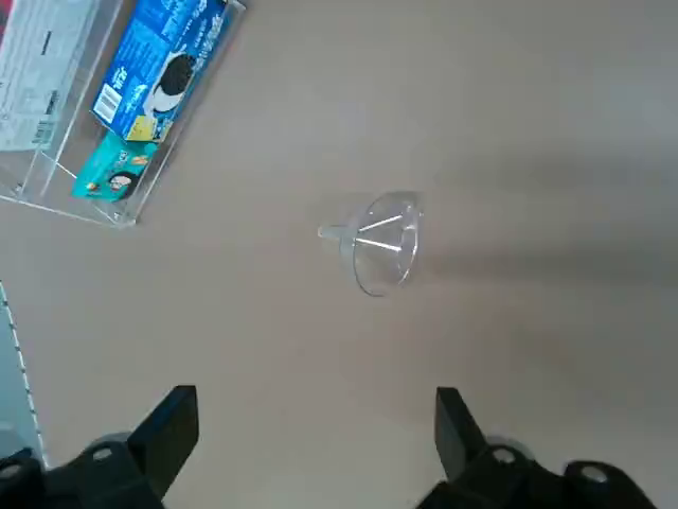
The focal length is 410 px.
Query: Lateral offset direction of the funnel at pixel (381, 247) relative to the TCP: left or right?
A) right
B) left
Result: A)
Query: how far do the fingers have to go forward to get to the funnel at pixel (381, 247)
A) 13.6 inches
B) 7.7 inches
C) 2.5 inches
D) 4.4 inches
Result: A)
